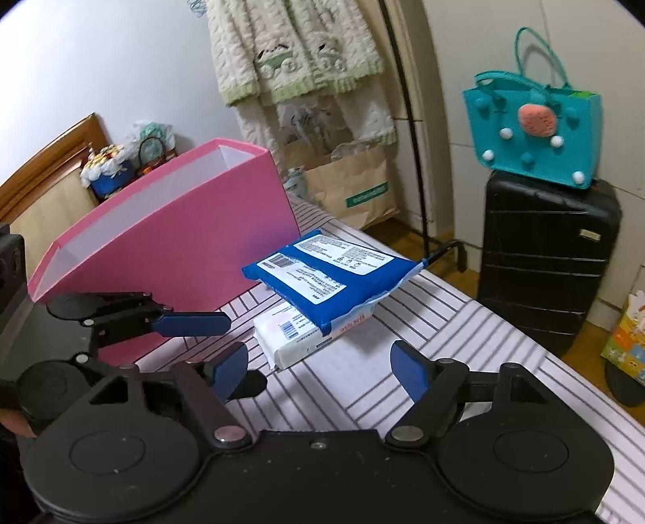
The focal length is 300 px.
Depth to the spot at pixel <248, 150>, please.
1) 43.7 cm 2) 26.3 cm
-> 2
how far the spot at pixel <464, 67> from the spot at pixel <559, 154>
1) 38.0 cm 2) 159.3 cm 3) 77.8 cm
-> 1
What's the camera depth reading for the spot at pixel <237, 30>?
1) 108.4 cm 2) 21.4 cm 3) 36.8 cm 4) 63.1 cm
-> 4
The spot at pixel <345, 179> — depth?
1) 179.7 cm 2) 313.2 cm 3) 103.1 cm 4) 545.7 cm
-> 3
Looking at this photo, what's the depth of the spot at pixel <457, 283>?
1) 103.2 cm 2) 218.5 cm
-> 1
Give me the range from the camera to the spot at pixel <464, 67>.
1) 59.0 cm 2) 34.1 cm 3) 102.0 cm
-> 1
whats closer to the camera the spot at pixel <349, 199> or the spot at pixel <559, 154>
1) the spot at pixel <349, 199> 2) the spot at pixel <559, 154>
-> 2
Can you measure the spot at pixel <345, 179> to the spot at pixel <457, 283>?
1) 116.4 cm 2) 55.9 cm
-> 2
